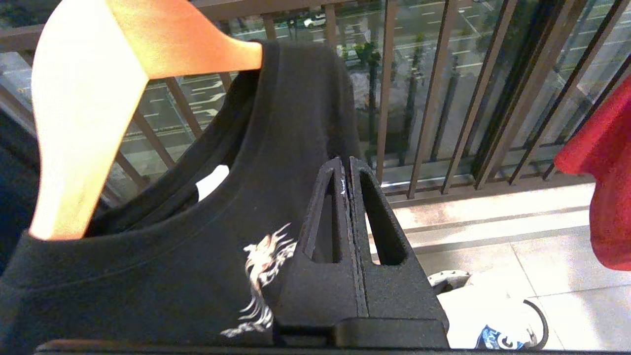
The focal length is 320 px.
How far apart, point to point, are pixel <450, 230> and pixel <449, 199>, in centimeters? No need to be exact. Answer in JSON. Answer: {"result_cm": 12}
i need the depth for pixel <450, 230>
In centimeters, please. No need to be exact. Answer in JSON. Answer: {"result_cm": 120}
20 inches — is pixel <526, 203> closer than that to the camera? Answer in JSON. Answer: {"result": false}
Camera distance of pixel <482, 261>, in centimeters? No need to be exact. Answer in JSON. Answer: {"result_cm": 138}
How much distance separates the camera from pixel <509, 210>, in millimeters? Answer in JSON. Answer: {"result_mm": 1205}
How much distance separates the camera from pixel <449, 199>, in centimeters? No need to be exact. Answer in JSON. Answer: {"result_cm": 122}
